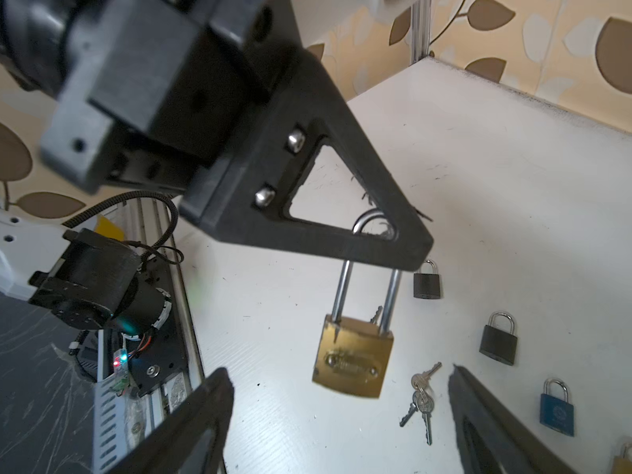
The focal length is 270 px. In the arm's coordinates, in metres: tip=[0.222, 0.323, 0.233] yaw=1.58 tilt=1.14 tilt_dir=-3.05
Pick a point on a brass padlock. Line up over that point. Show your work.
Brass padlock: at (356, 343)
Going straight down, the gripper lands at: (344, 390)
Gap right in the picture ~ 0.007 m
Gap up in the picture ~ 0.014 m
Picture right, in the arm's axes = (cos(yaw), sin(yaw)) = (cos(1.58), sin(1.58)) = (-0.009, 1.000)
Picture up, in the arm's axes = (-sin(yaw), cos(yaw)) = (-1.000, -0.009)
Move = gap right * picture right + gap up * picture up = 0.007 * (-0.009, 1.000) + 0.014 * (-1.000, -0.009) = (-0.014, 0.007) m
Target = tip + move = (0.222, 0.323) + (-0.014, 0.007) = (0.208, 0.330) m
Distance to move = sqrt((-0.014)**2 + 0.007**2) = 0.016 m
Lined up before moving (within 0.02 m)? 0.016 < 0.02, so yes
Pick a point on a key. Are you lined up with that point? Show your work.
Key: at (419, 380)
Going straight down, the gripper lands at: (344, 390)
Gap right in the picture ~ 0.051 m
Gap up in the picture ~ 0.040 m
Picture right, in the arm's axes = (cos(yaw), sin(yaw)) = (cos(1.58), sin(1.58)) = (-0.009, 1.000)
Picture up, in the arm's axes = (-sin(yaw), cos(yaw)) = (-1.000, -0.009)
Move = gap right * picture right + gap up * picture up = 0.051 * (-0.009, 1.000) + 0.040 * (-1.000, -0.009) = (-0.040, 0.051) m
Target = tip + move = (0.222, 0.323) + (-0.040, 0.051) = (0.182, 0.374) m
Distance to move = sqrt((-0.040)**2 + 0.051**2) = 0.065 m
Lined up (within 0.02 m)? 0.065 >= 0.02, so no
